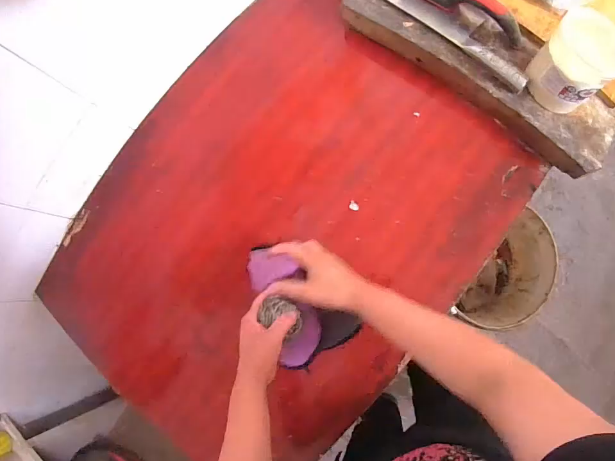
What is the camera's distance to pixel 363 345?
0.545 metres

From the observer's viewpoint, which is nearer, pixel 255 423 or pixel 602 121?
pixel 255 423

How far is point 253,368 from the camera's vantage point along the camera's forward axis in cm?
43.9

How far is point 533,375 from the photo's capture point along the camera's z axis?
310 millimetres

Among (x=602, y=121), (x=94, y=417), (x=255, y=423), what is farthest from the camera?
(x=94, y=417)

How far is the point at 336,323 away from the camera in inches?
26.16

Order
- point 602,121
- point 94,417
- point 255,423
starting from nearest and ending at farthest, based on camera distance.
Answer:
point 255,423 → point 602,121 → point 94,417

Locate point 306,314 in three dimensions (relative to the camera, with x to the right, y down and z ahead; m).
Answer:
(-0.002, 0.110, 0.511)

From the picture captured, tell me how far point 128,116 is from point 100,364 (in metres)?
0.437

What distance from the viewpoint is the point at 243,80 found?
636mm

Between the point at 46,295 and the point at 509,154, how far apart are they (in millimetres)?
860

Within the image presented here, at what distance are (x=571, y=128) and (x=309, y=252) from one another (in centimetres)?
44.3

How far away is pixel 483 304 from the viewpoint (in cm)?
122.8

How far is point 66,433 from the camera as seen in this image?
3.157 ft

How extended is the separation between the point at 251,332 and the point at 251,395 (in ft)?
0.254

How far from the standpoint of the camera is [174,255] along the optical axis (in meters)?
0.608

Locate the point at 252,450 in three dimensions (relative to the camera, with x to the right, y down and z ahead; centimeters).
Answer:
(-6.7, 25.0, 40.0)

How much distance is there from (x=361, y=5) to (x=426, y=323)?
484 mm

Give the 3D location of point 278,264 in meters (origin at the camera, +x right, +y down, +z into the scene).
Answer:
(-0.039, 0.045, 0.521)

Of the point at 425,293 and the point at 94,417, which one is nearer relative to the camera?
the point at 425,293

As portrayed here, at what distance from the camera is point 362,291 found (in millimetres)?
456

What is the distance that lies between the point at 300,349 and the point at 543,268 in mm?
831

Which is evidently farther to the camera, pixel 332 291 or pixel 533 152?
pixel 533 152
